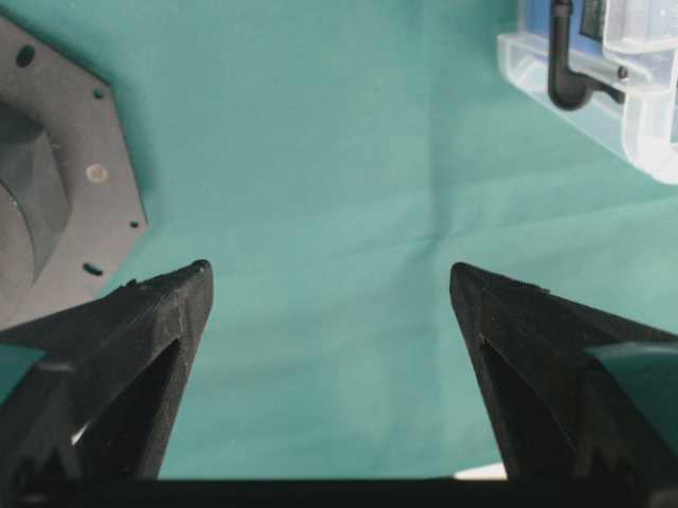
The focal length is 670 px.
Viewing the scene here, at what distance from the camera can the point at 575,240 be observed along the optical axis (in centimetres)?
48.9

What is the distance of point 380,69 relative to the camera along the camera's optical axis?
405 millimetres

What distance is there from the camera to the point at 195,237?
43.3cm

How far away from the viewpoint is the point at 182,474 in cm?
52.2

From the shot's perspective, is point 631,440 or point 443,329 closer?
point 631,440

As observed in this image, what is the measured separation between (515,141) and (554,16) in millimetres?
140

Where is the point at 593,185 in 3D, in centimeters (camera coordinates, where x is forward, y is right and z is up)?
(47.1, 18.6, 4.4)

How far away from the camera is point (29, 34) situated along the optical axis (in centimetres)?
34.7

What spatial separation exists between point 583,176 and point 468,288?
35.2 cm

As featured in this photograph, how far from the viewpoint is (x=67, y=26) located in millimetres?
363

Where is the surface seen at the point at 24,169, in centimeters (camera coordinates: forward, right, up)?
(38.1, -17.2, 4.5)

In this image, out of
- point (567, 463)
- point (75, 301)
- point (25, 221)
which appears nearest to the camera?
point (567, 463)

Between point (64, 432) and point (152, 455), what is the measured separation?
38 mm

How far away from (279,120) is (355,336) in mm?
172

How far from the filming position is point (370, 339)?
495mm

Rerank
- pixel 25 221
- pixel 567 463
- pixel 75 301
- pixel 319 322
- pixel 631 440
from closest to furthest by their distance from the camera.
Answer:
pixel 631 440 → pixel 567 463 → pixel 25 221 → pixel 75 301 → pixel 319 322

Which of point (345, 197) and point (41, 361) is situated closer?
point (41, 361)

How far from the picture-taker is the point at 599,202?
477 millimetres

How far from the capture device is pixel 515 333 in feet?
0.40

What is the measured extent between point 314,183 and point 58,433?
0.35 m

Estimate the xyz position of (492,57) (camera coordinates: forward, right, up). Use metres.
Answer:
(0.416, 0.101, 0.118)

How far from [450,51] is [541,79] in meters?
0.06

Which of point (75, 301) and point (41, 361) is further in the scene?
point (75, 301)
